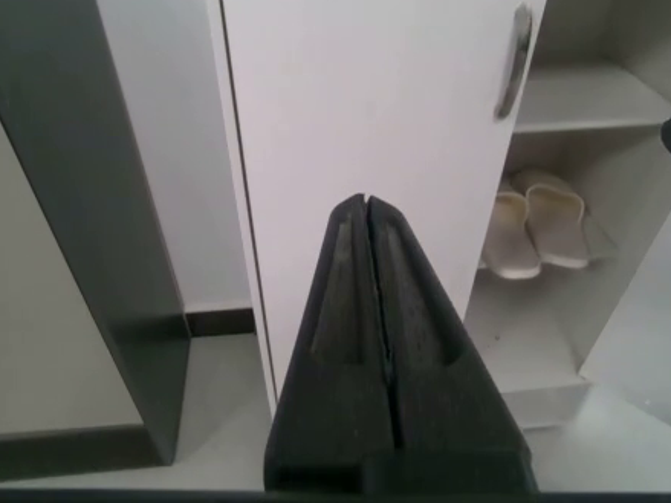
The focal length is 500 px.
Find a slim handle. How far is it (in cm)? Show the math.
Position in the image: (521, 14)
Edges: (505, 117), (527, 7)
Apparent size = √((527 − 505)² + (117 − 7)²) = 112 px
True size ≈ 8.3 cm
Distance = focal length × true size / apparent size = 500 × 8.3 / 112 = 37.1 cm
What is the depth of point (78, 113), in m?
0.503
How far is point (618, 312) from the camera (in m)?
0.627
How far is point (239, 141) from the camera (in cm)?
40.7
